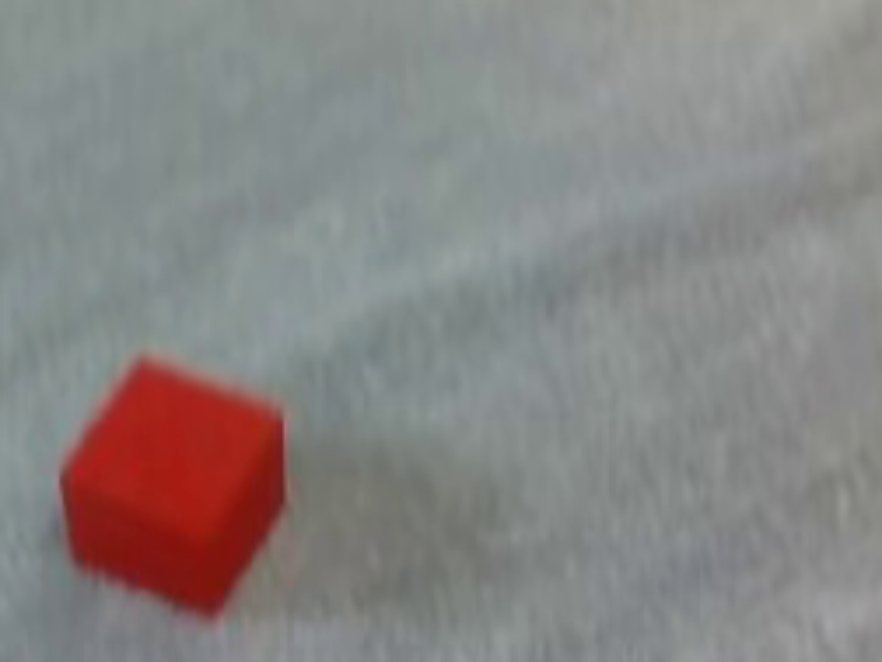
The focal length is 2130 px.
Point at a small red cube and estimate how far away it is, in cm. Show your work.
Position in the image: (176, 485)
Edge pixels: (133, 587), (215, 385)
Apparent span = sqrt((215 - 133)**2 + (587 - 385)**2) = 218 px
Real span ~ 5.1 cm
Distance = focal length * real span / apparent span = 2130 * 5.1 / 218 = 49.8 cm
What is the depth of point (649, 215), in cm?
56.0
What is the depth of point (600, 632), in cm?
48.4
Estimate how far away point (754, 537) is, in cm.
49.6
